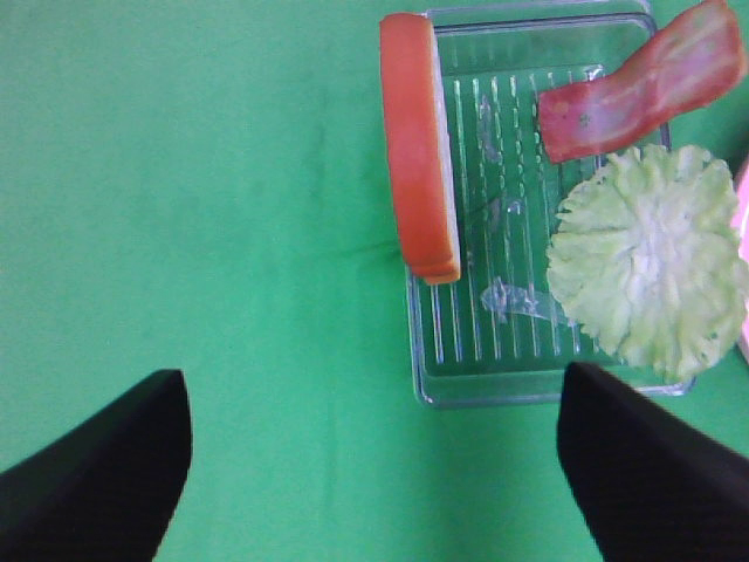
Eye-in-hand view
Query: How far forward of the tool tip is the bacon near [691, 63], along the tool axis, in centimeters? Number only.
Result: 17.6
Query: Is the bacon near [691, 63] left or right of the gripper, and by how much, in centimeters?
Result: 14.8 to the right
